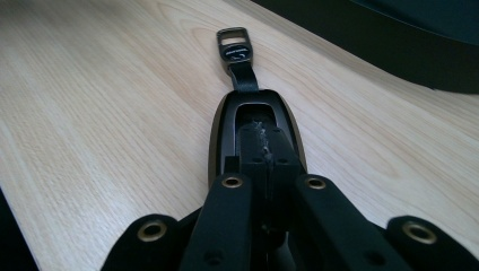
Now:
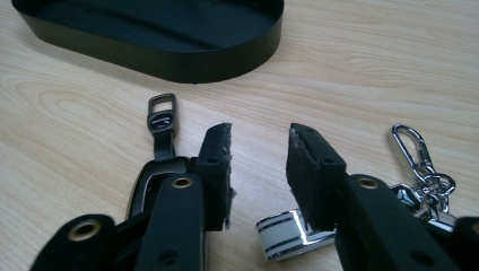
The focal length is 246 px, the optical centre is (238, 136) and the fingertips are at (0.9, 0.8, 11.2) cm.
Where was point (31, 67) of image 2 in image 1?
[204, 10]
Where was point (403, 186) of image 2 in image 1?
out of view
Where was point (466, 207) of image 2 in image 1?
out of view
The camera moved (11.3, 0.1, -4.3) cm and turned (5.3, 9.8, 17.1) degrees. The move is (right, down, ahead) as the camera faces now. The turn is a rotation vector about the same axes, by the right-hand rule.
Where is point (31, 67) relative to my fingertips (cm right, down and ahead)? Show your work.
In image 1: (204, 10)
Lens distortion: small
Corrected for the turn = (204, 10) rotated by (-5.3, -9.8, -17.1) degrees = (129, 53)
Parallax in x = 129 − 31 = 98 px
Pixels from centre = 129 − 238 = -109 px
Depth = (focal length × move right − pixels from centre × move ahead) ÷ parallax = (246 × 11.3 − (-109) × (-4.3)) ÷ 98 = (2779.8 − 468.7) ÷ 98 = 2311.1 ÷ 98 = 23.6 cm
Right of the camera ≈ -20.1 cm
Down from the camera ≈ -6.7 cm
From the fingertips = (right, down, depth) − fingertips = (-20.1, -6.7, 23.6) − (0.9, 0.8, 11.2) = (-21.0, -7.5, 12.4) cm
If I closed now, would that point be between the fingertips? no
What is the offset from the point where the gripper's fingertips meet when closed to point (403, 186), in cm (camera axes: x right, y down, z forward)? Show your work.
In image 1: out of view, so can't triangulate
Depth by eye ≈ 13.4 cm
Right of the camera = (x − centre x) × depth ÷ focal length = (403 − 238) × 13.4 ÷ 246 = 9.0 cm
Down from the camera = (y − centre y) × depth ÷ focal length = (186 − 136) × 13.4 ÷ 246 = 2.7 cm
From the fingertips = (right, down, depth) − fingertips = (9.0, 2.7, 13.4) − (0.9, 0.8, 11.2) = (8.1, 1.9, 2.2) cm
If I closed now, would that point be between the fingertips? no
